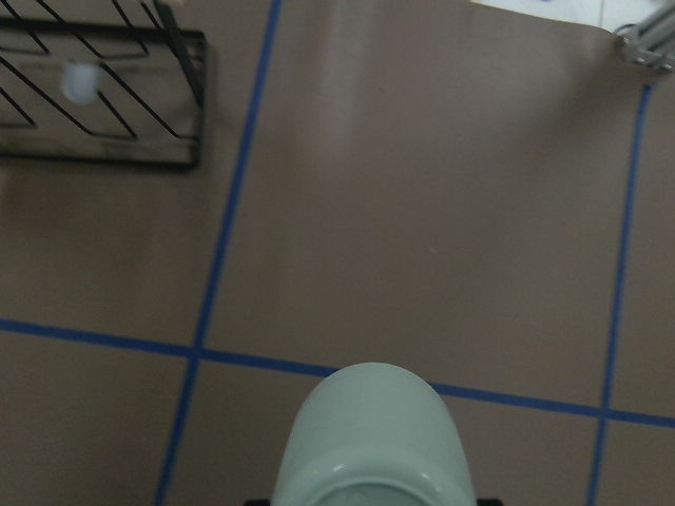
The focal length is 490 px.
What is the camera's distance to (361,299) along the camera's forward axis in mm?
471

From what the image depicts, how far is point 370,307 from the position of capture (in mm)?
472

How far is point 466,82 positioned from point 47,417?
497mm

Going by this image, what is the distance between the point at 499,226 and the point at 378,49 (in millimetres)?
217

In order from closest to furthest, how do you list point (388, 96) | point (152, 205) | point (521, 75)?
point (152, 205) → point (388, 96) → point (521, 75)

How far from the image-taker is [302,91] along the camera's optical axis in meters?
0.46

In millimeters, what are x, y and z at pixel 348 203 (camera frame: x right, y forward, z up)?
(11, 471, 49)

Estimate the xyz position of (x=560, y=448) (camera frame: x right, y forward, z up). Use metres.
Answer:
(0.235, 0.516, -0.204)

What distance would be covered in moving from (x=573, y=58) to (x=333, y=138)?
0.952 feet

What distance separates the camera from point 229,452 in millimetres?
436

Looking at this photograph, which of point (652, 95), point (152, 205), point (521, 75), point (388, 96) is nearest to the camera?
point (152, 205)

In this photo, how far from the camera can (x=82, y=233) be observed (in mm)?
415

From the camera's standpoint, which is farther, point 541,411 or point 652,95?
point 652,95

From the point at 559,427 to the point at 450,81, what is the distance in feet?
1.24

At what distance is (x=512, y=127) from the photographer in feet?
1.69

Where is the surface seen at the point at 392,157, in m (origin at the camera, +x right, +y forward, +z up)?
(0.055, 0.483, 0.096)

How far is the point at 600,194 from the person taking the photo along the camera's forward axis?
0.54 metres

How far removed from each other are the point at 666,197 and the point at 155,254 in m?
0.56

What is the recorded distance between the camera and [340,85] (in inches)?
18.64

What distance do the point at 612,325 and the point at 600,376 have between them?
0.06 metres

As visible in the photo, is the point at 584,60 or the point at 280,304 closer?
the point at 280,304

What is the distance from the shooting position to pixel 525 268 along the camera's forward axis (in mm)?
514

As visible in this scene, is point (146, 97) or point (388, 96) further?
point (388, 96)
